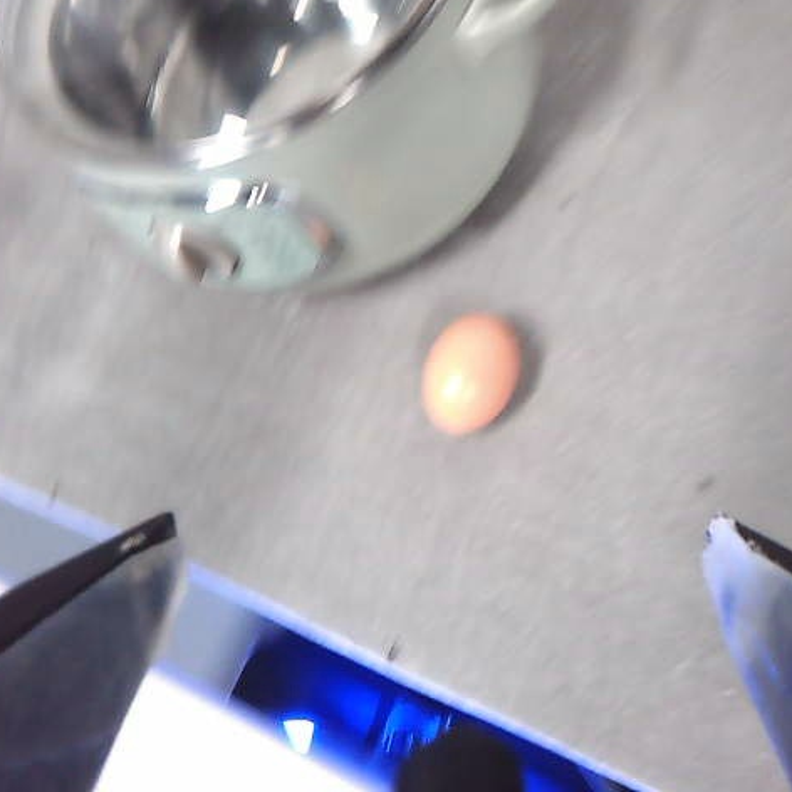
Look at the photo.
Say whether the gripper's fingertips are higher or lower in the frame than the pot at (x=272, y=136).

lower

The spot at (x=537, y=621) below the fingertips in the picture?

yes

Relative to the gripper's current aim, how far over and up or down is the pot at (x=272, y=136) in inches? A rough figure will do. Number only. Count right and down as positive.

(-3, -2)

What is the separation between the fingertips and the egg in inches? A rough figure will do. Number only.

9

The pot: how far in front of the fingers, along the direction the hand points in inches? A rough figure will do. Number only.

8

